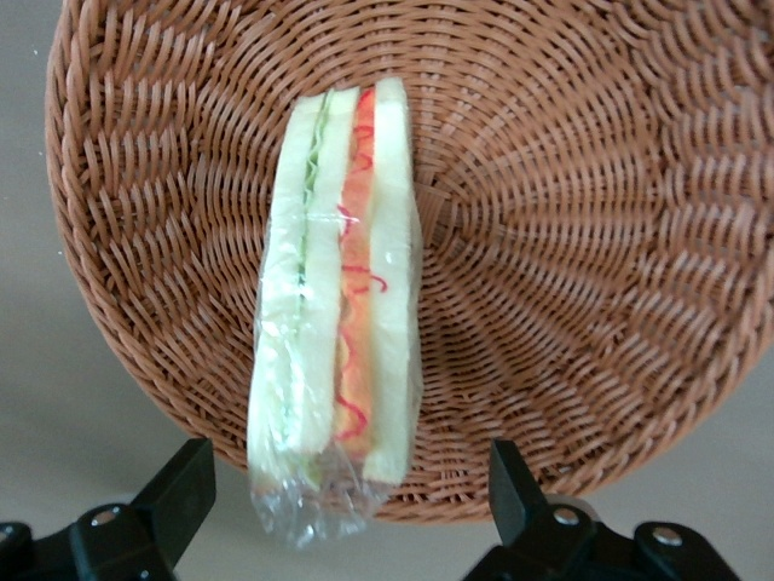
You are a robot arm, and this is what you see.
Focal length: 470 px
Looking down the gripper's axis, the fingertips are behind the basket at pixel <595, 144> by 5.6 centimetres.
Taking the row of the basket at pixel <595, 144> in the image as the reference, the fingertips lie below it.
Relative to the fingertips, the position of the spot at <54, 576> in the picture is lower.
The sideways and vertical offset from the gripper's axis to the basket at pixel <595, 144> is 10.1 centimetres right and 11.0 centimetres up.
